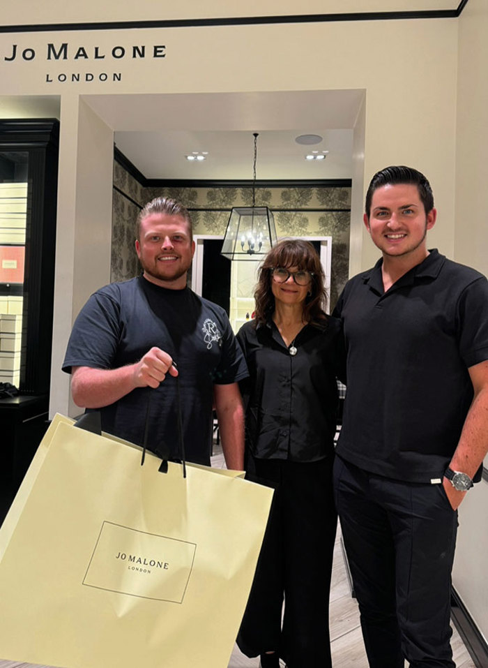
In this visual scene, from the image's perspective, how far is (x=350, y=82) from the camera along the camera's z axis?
2.21 metres

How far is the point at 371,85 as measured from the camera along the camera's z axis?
220cm

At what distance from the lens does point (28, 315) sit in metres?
2.65

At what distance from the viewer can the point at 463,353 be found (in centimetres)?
119

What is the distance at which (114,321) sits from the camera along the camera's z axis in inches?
50.1

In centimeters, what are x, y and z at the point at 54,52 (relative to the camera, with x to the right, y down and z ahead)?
(-96, -143, 239)

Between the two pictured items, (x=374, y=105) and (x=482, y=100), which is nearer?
(x=482, y=100)

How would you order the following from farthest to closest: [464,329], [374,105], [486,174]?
[374,105]
[486,174]
[464,329]

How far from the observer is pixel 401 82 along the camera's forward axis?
218cm

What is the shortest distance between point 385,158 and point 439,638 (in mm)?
1873

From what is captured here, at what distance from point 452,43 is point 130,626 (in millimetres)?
2530

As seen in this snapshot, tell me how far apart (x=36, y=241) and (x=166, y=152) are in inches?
105

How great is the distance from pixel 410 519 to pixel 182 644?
66 cm

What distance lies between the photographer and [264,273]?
1550mm

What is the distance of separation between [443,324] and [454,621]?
5.17 ft

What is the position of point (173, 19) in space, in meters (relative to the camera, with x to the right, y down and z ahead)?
(-0.34, -1.53, 2.30)

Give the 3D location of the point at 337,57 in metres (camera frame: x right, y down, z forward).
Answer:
(0.44, -1.30, 2.22)

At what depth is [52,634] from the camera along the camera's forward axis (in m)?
0.81

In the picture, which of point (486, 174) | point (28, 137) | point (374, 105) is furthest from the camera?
point (28, 137)

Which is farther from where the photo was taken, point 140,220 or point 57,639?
point 140,220

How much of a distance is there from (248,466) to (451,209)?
150cm

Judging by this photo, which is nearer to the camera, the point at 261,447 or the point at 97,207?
the point at 261,447

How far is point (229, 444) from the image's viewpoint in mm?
1455
